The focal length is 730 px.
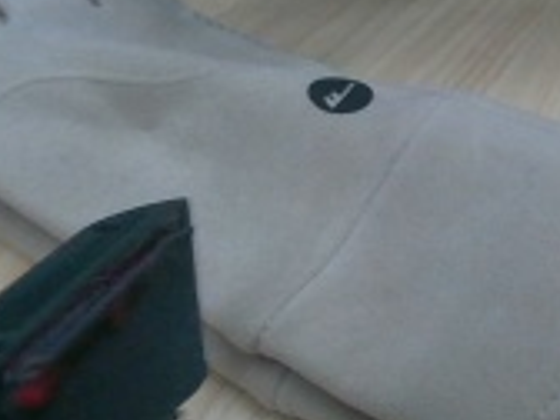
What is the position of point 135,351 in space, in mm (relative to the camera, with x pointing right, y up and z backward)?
(-14, -15, -80)

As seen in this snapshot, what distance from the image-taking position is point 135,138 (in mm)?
183

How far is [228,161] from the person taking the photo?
0.559 feet

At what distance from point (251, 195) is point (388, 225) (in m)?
0.033

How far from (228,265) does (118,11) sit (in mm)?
84

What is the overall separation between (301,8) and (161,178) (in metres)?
0.116

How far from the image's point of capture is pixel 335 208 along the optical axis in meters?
0.154

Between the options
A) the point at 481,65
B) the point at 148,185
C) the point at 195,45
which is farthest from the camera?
the point at 481,65

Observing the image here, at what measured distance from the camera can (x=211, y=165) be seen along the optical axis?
17.2cm

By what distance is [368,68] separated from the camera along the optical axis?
23.2cm

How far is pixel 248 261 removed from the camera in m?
0.156

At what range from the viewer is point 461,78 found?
21.9cm

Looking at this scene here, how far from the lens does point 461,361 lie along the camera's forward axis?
12.8 cm

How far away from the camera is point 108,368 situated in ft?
0.247

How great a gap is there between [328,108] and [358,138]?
11 mm

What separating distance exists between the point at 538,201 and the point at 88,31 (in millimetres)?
123

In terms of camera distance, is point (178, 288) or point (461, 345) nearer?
point (178, 288)

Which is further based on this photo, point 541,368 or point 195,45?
point 195,45

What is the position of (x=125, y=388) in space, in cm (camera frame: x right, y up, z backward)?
(-1.5, -1.8, -7.8)

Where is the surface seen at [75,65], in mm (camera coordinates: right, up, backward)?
(-48, 35, -191)

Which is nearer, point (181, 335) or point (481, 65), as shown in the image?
point (181, 335)

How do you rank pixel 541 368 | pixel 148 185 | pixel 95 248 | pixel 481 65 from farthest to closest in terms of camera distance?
1. pixel 481 65
2. pixel 148 185
3. pixel 541 368
4. pixel 95 248

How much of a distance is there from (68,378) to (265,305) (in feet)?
0.267
